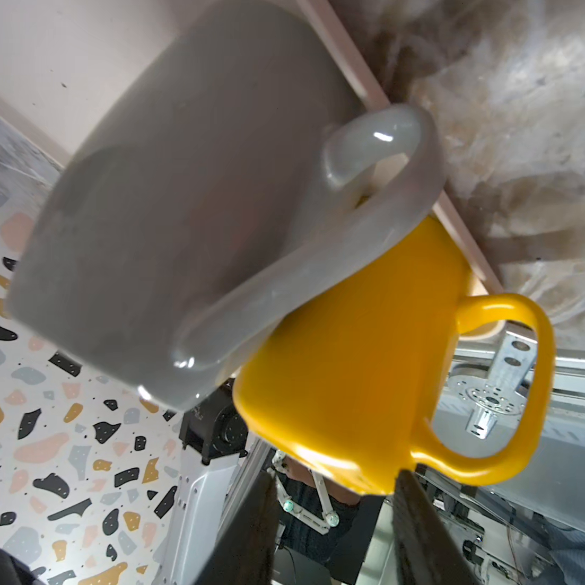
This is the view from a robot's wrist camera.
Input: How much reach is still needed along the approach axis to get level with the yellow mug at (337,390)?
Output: About 31 mm
